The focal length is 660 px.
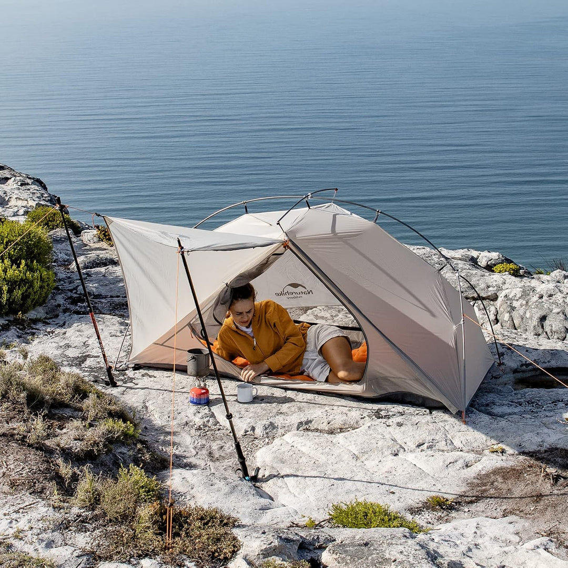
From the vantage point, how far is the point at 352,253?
25.9 ft

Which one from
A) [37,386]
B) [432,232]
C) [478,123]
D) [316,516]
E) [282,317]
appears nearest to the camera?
[316,516]

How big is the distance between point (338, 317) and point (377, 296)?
315cm

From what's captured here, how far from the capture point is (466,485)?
590 centimetres

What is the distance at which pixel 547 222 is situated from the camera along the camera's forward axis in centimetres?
2850

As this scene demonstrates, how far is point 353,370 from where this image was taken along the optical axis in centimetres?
795

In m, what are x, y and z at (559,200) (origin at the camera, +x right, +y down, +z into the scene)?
(12.94, -3.94, 30.91)

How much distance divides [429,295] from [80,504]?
16.1 ft

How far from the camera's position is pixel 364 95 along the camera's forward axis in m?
61.5

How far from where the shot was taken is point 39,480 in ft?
17.1

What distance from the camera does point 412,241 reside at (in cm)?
2772

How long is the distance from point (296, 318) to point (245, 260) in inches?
93.6

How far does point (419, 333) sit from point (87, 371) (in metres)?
4.27

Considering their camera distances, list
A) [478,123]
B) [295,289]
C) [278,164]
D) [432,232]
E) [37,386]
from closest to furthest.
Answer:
1. [37,386]
2. [295,289]
3. [432,232]
4. [278,164]
5. [478,123]

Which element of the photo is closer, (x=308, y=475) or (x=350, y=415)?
(x=308, y=475)

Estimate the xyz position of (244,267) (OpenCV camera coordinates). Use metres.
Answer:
(-0.53, -0.22, 8.76)

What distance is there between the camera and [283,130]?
4762 centimetres

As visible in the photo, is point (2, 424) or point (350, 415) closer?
point (2, 424)

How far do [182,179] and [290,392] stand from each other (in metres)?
29.0

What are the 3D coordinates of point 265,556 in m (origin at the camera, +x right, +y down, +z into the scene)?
(-0.12, 1.75, 4.24)

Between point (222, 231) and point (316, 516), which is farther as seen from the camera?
point (222, 231)

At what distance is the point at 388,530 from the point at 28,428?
11.2 feet

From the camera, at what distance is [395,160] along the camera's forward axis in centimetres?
3862
